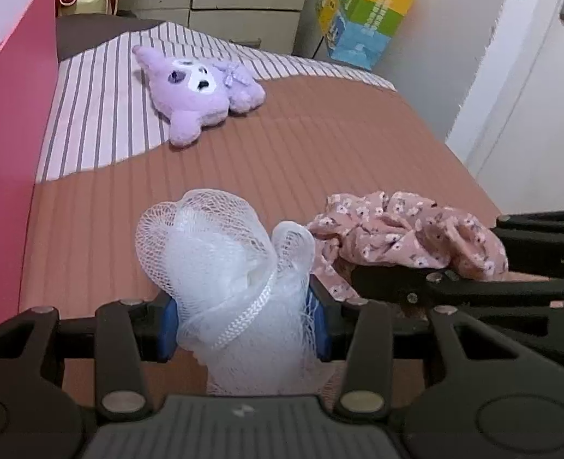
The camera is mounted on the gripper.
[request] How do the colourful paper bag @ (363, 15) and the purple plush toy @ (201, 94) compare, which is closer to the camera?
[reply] purple plush toy
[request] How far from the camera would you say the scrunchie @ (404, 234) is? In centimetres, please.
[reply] 17.5
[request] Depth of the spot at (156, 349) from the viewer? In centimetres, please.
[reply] 10.2
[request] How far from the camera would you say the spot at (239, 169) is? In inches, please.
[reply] 11.6
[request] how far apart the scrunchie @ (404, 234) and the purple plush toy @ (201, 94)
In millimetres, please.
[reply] 197
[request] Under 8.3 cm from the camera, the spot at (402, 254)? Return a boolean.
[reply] False
